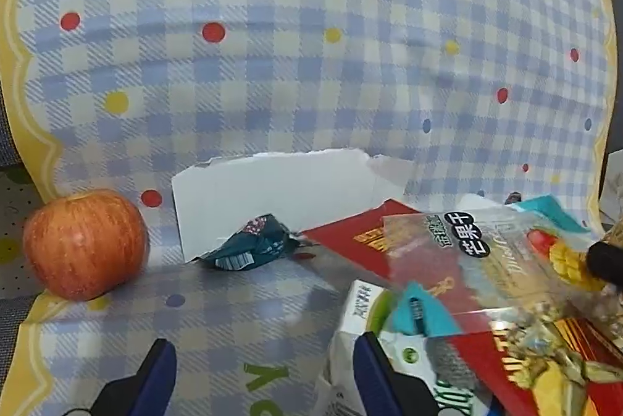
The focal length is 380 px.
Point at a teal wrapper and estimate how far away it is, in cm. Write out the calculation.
Pixel: (252, 247)
Endpoints: (204, 263), (288, 230)
Size in pixels = √((288 − 204)² + (263 − 230)²) = 90 px
Actual size ≈ 6.2 cm
Depth = focal length × actual size / size in pixels = 380 × 6.2 / 90 = 26.2 cm
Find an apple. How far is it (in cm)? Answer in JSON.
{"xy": [86, 243], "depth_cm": 20.1}
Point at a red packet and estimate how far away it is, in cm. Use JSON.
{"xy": [574, 380], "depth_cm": 11.6}
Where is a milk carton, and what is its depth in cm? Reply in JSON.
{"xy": [346, 393], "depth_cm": 12.6}
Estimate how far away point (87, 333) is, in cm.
20.5
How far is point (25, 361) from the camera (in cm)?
18.5
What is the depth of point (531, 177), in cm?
31.6
